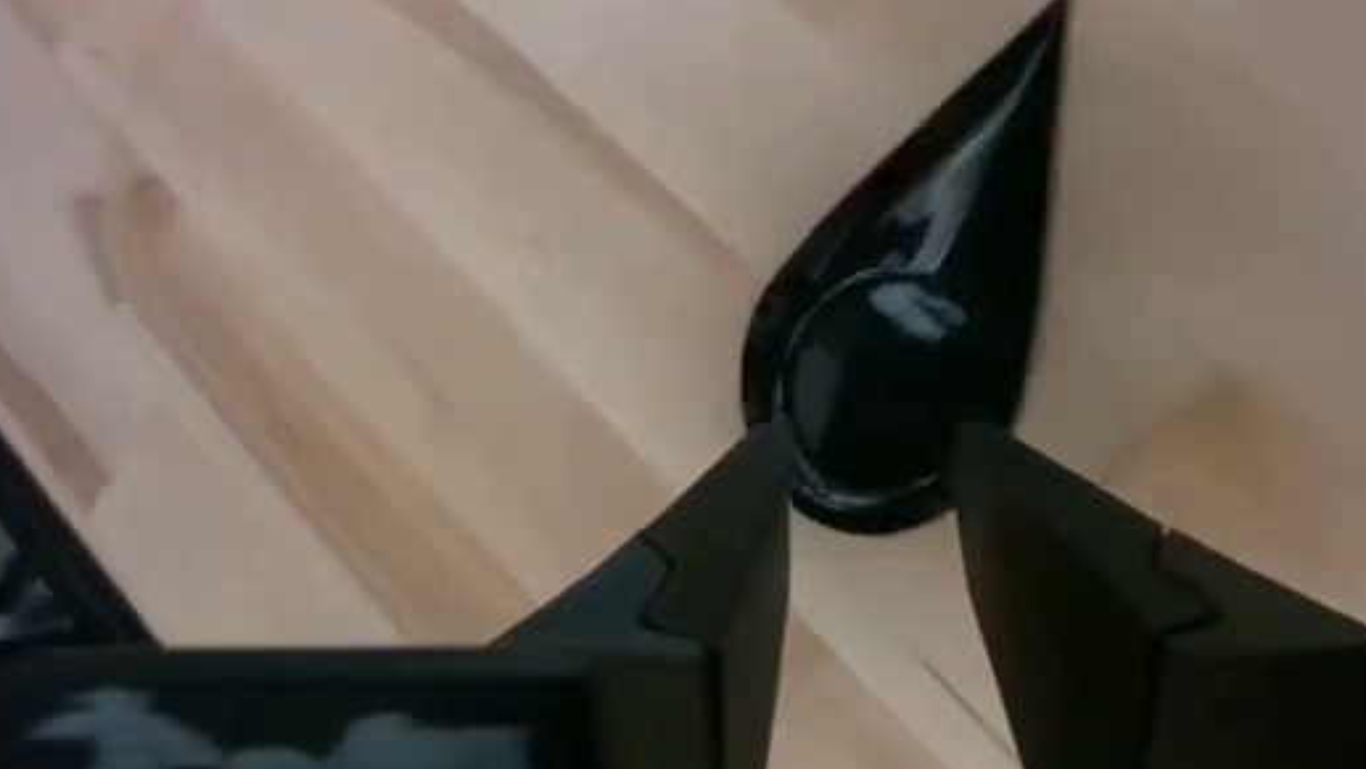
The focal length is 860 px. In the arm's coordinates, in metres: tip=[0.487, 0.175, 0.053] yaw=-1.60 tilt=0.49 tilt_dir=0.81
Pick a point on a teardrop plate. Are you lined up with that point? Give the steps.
Teardrop plate: at (899, 329)
Spot straight below the gripper: (965, 413)
Error right in the picture ~ -0.011 m
Error up in the picture ~ 0.016 m
Picture right, in the arm's axes = (cos(yaw), sin(yaw)) = (cos(-1.60), sin(-1.60)) = (-0.029, -1.000)
Picture up, in the arm's axes = (-sin(yaw), cos(yaw)) = (1.000, -0.029)
Move = error right * picture right + error up * picture up = -0.011 * (-0.029, -1.000) + 0.016 * (1.000, -0.029) = (0.016, 0.011) m
Goal = tip + move = (0.487, 0.175) + (0.016, 0.011) = (0.503, 0.186) m
Length of the move = sqrt(0.016**2 + 0.011**2) = 0.019 m
Lined up (within 0.02 m)? 0.019 < 0.02, so yes
